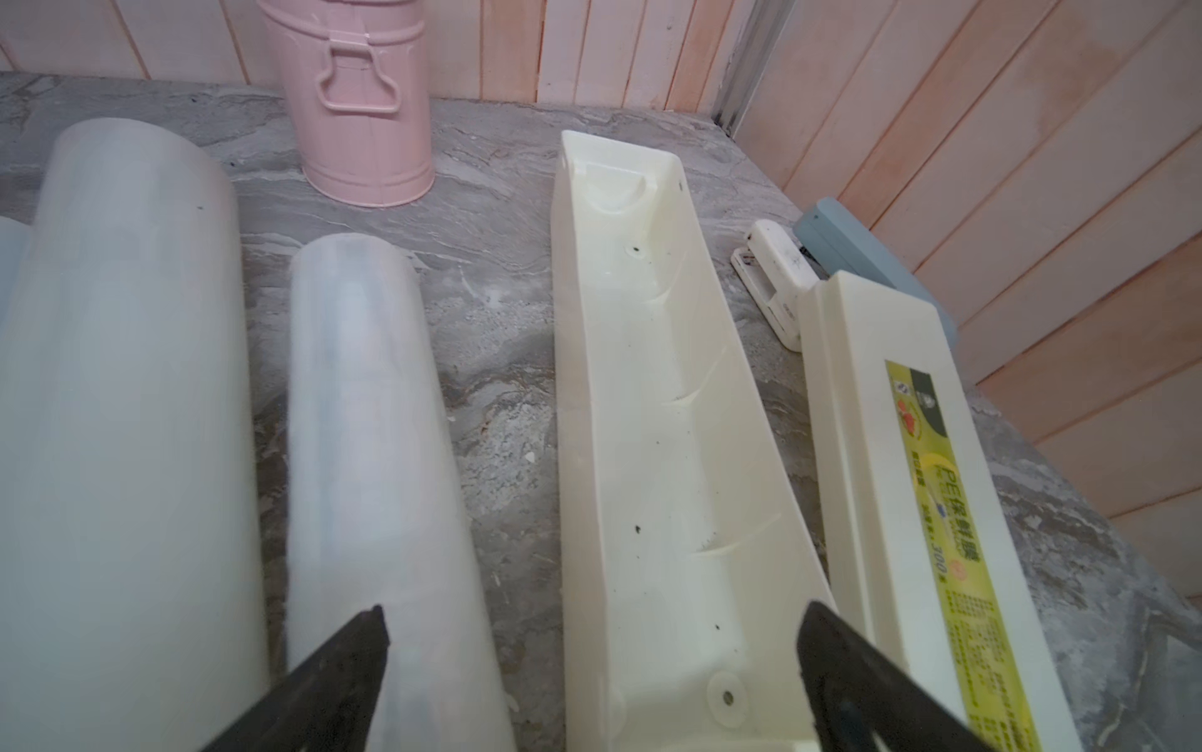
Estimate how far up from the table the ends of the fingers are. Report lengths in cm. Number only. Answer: 9
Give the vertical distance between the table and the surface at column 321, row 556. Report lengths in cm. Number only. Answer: 5
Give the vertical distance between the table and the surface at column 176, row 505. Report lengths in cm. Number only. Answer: 5
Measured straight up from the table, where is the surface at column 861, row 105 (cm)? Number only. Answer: 7
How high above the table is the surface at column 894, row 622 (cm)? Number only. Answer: 4
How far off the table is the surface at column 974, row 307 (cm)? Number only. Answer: 0
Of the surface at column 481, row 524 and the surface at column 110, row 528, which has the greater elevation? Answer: surface at column 110, row 528
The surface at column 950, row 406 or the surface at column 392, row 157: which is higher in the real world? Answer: surface at column 950, row 406
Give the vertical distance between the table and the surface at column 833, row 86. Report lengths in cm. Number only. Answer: 7
